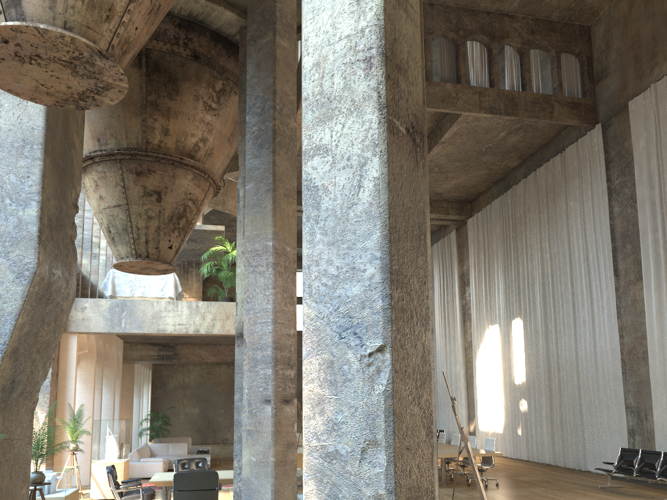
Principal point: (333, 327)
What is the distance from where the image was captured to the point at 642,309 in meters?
12.9

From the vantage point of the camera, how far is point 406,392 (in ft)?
5.74

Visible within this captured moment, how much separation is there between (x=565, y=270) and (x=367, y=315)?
1523cm

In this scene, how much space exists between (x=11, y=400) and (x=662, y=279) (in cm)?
1235

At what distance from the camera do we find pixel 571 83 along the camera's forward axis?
1501 centimetres

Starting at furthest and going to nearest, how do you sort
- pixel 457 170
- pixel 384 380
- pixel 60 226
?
pixel 457 170 > pixel 60 226 > pixel 384 380

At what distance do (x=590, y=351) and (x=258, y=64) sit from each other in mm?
12216

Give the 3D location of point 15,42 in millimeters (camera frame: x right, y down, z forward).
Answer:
(-1646, -1477, 2968)

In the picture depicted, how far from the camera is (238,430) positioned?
6.29 m

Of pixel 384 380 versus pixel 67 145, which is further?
pixel 67 145

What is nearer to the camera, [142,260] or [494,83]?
[142,260]

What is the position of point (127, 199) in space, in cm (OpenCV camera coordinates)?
(-261, -162, 724)

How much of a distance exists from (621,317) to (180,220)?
1078 centimetres

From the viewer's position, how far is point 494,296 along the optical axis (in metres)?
19.4

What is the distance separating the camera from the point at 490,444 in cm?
1278

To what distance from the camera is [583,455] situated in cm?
1458

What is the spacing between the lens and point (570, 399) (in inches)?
601

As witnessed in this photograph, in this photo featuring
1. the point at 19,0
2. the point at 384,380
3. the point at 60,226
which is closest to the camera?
the point at 384,380

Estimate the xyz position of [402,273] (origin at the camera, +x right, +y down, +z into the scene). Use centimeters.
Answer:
(22, -17, 179)

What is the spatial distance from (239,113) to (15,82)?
3733 mm

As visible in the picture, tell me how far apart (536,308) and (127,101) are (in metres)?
13.3

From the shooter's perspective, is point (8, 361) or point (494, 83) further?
point (494, 83)

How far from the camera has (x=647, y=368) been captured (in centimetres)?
1275
